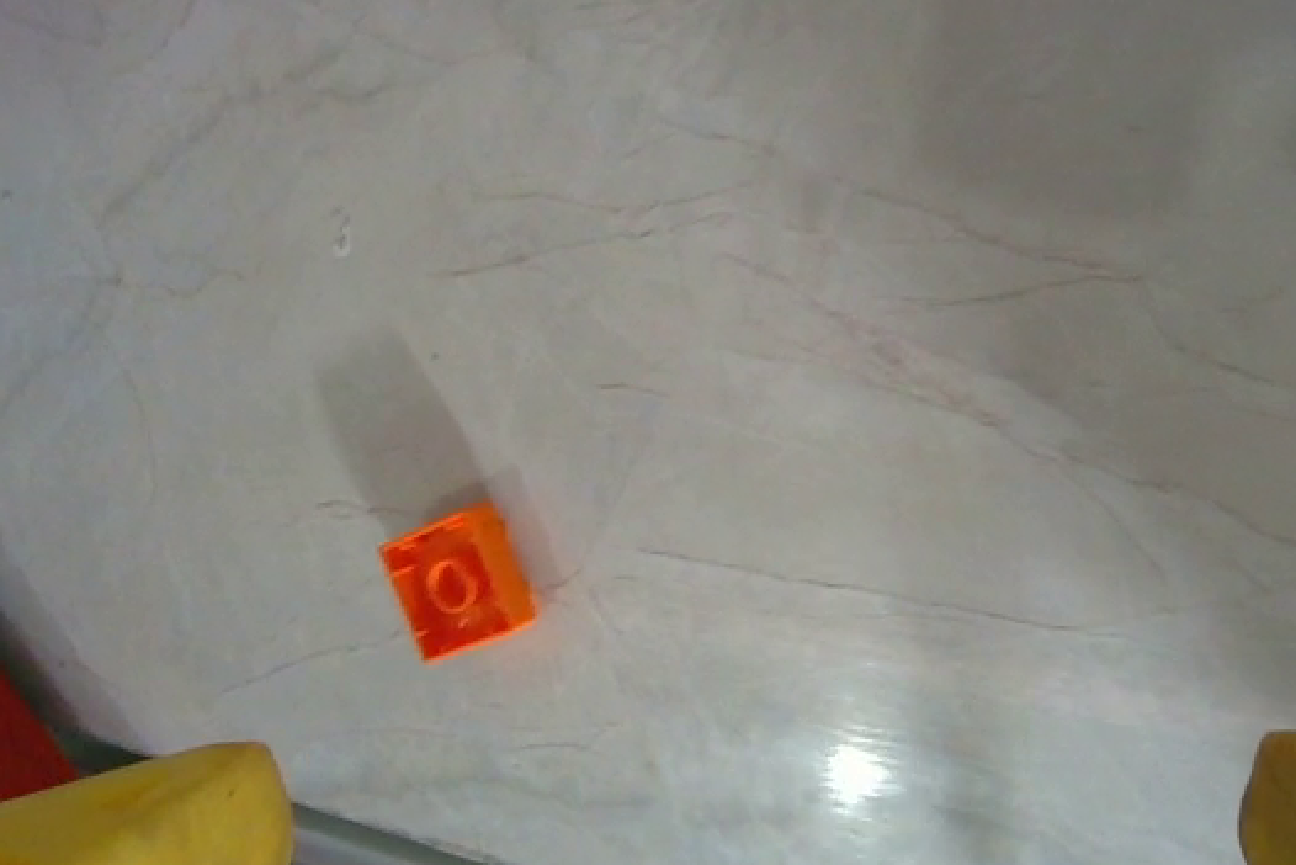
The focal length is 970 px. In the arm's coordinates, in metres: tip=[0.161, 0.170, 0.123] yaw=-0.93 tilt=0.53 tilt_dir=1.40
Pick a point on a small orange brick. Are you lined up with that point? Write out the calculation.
Small orange brick: at (457, 582)
Going straight down, the gripper lands at: (966, 554)
Offset right in the picture ≈ -0.122 m
Offset up in the picture ≈ -0.014 m
Picture right, in the arm's axes = (cos(yaw), sin(yaw)) = (cos(-0.93), sin(-0.93)) = (0.598, -0.802)
Picture up, in the arm's axes = (-sin(yaw), cos(yaw)) = (0.802, 0.598)
Move = offset right × picture right + offset up × picture up = -0.122 × (0.598, -0.802) + (-0.014) × (0.802, 0.598) = (-0.084, 0.089) m
Goal = tip + move = (0.161, 0.170) + (-0.084, 0.089) = (0.077, 0.259) m
Length of the move = √((-0.084)² + 0.089²) = 0.122 m
Lined up (within 0.02 m)? 0.122 ≥ 0.02, so no
